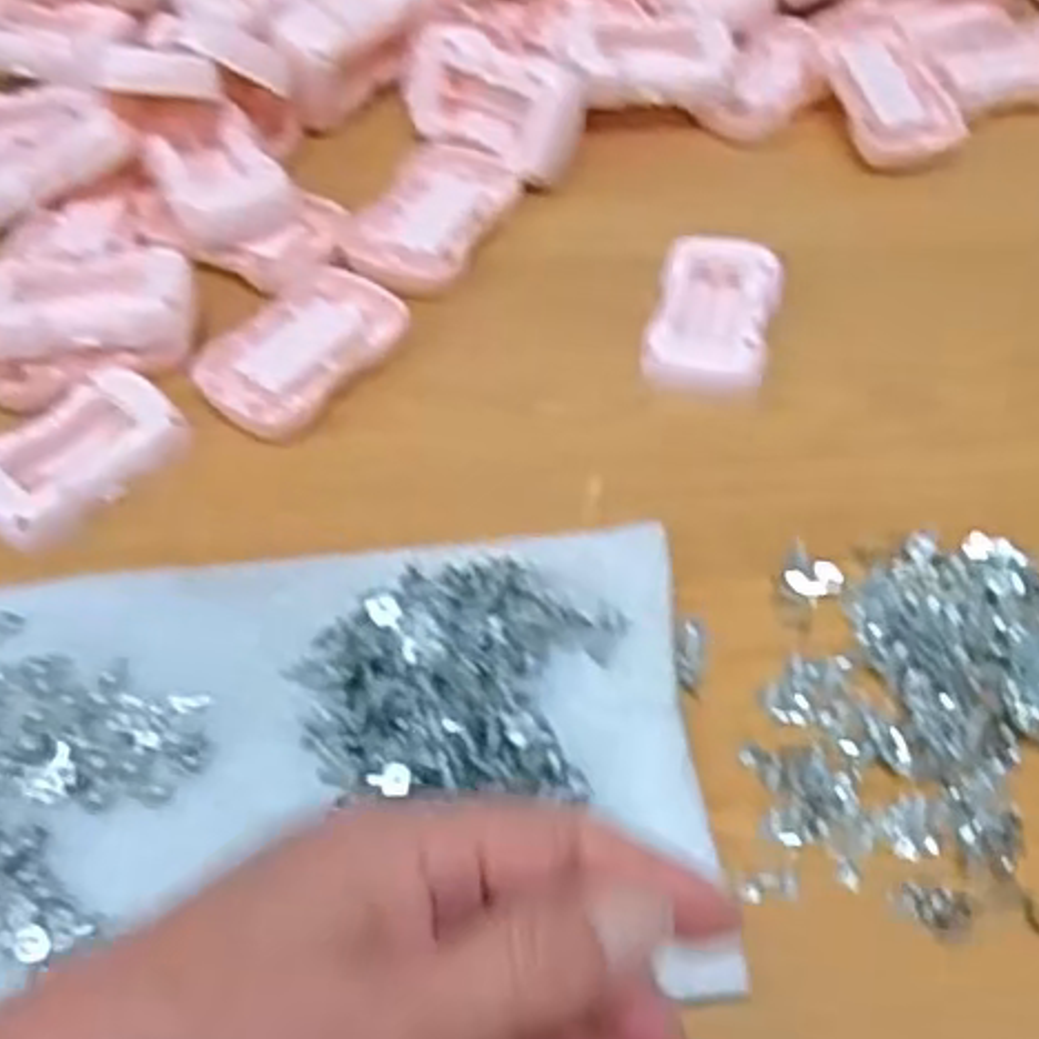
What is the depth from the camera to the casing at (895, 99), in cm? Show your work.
Edges: (863, 28), (921, 168)
Physical span across the line of sight ≈ 7.5 cm
Span in the image = sqrt((921 - 863)^2 + (168 - 28)^2) = 152 px
Focal length ≈ 1260 px
Distance = focal length * physical span / span in the image = 1260 * 7.5 / 152 = 62.2 cm
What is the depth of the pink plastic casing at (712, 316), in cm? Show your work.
Edges: (712, 237), (712, 395)
Physical span across the line of sight ≈ 6.9 cm
Span in the image = 395 - 237 = 158 px
Distance = focal length * physical span / span in the image = 1260 * 6.9 / 158 = 55.0 cm
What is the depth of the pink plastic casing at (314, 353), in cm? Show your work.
Edges: (218, 414), (390, 291)
Physical span across the line of sight ≈ 8.9 cm
Span in the image = sqrt((390 - 218)^2 + (414 - 291)^2) = 211 px
Distance = focal length * physical span / span in the image = 1260 * 8.9 / 211 = 53.1 cm
